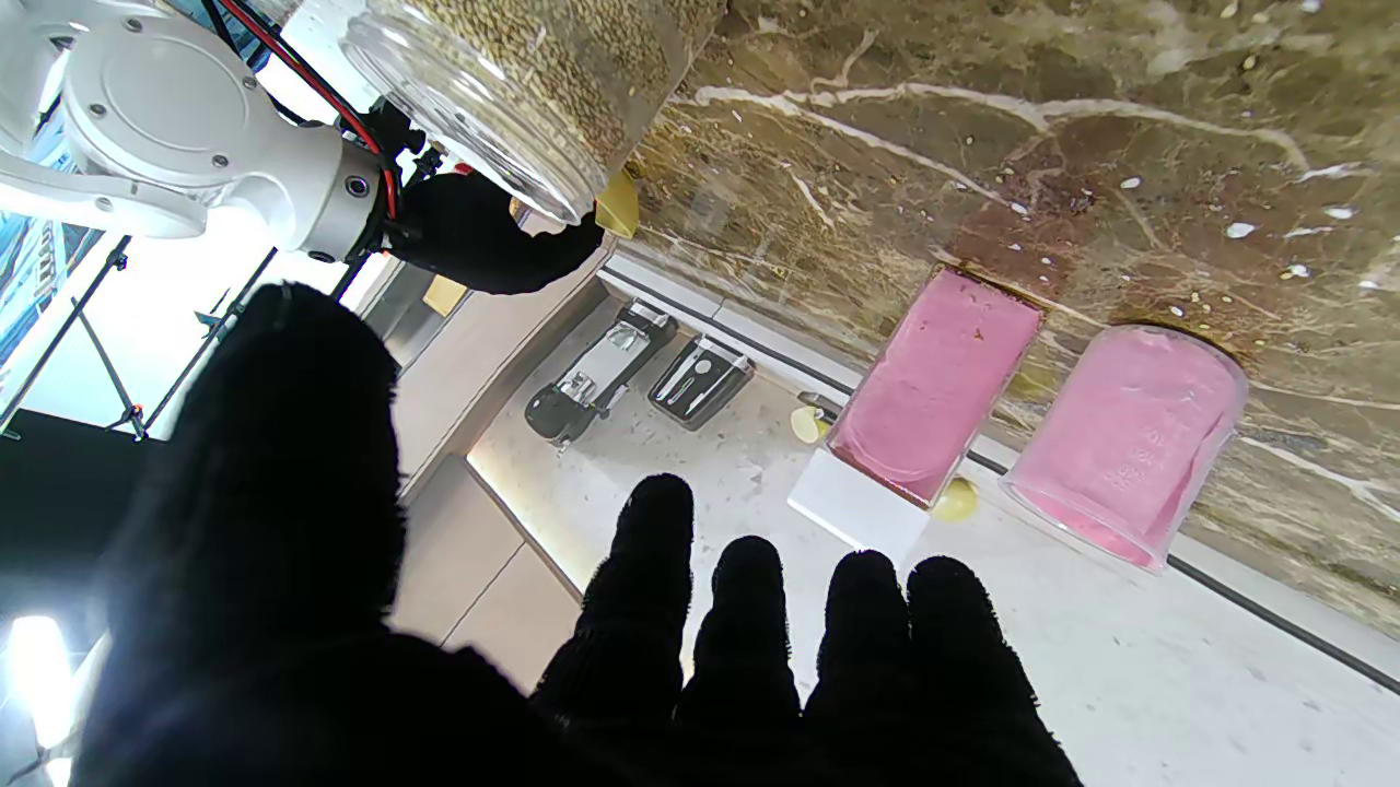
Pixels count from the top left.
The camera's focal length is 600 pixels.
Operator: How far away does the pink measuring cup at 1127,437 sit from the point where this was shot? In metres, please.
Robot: 0.214 metres.
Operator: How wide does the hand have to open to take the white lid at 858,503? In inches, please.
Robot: 1.2 inches.
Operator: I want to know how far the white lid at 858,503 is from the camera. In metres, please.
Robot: 0.263 metres.
